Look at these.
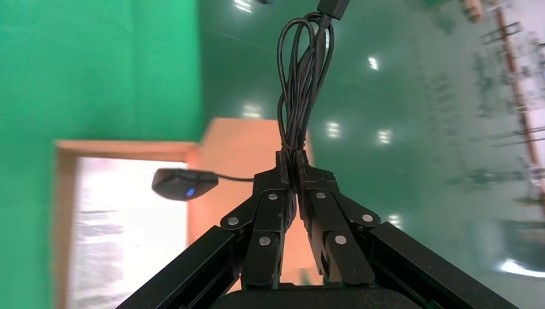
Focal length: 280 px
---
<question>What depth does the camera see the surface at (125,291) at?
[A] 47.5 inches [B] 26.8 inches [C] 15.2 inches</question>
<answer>C</answer>
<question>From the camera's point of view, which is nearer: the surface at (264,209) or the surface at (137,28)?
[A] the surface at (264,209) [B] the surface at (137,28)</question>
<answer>A</answer>
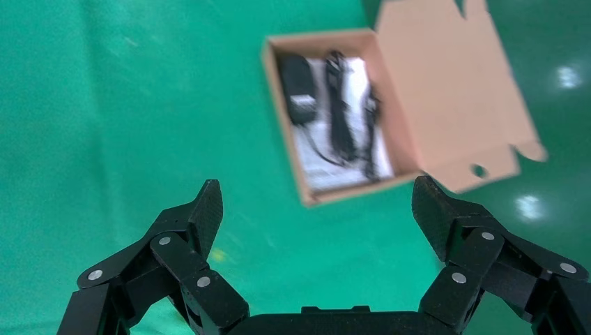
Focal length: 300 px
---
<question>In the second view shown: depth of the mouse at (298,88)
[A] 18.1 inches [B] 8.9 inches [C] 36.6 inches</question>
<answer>A</answer>
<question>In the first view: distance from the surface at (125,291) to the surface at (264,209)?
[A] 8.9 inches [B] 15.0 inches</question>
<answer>B</answer>
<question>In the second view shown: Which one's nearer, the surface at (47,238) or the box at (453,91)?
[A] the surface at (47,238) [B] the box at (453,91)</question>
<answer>A</answer>
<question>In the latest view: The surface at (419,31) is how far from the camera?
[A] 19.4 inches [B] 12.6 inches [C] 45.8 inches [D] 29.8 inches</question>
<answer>A</answer>
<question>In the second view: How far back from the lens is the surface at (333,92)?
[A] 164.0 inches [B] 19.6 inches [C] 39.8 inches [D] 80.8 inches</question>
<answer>B</answer>
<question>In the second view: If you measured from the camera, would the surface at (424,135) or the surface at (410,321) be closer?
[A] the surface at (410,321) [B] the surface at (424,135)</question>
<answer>A</answer>
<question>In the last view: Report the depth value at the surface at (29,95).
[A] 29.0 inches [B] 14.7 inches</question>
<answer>B</answer>
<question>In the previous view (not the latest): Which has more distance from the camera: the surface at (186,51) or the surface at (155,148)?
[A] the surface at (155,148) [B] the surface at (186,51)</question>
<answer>B</answer>
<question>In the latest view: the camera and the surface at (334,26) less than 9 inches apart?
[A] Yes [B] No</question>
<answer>B</answer>
